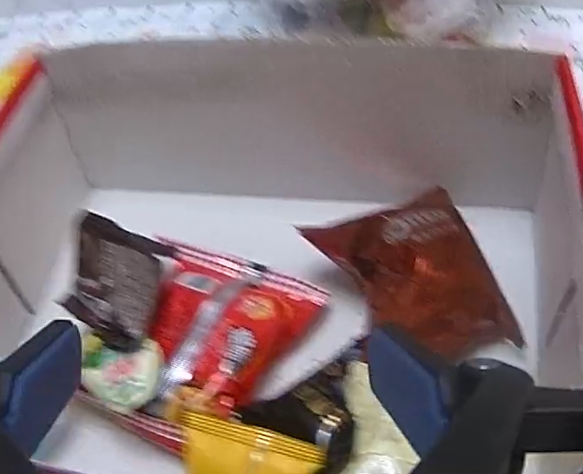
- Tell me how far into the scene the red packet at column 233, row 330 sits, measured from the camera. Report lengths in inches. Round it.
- The depth is 12 in.
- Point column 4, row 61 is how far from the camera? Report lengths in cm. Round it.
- It's 53 cm away.
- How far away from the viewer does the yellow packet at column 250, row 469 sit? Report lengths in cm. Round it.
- It's about 24 cm away.
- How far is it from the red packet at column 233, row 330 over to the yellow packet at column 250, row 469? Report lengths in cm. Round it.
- Just about 7 cm.
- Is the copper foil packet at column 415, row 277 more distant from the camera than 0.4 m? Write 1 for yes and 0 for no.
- 0
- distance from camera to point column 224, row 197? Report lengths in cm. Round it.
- Estimated at 39 cm.
